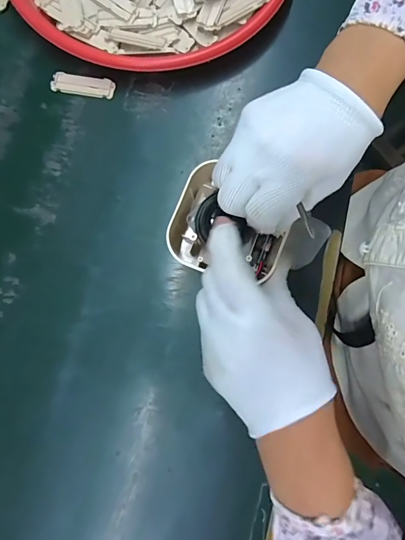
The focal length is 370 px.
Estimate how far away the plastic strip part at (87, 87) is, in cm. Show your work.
Edges: (50, 81), (115, 89)
True span ≈ 6.4 cm
Span in pixels = sqrt((115 - 50)^2 + (89 - 81)^2) = 65 px
Depth = focal length * true span / span in pixels = 370 * 6.4 / 65 = 36.4 cm
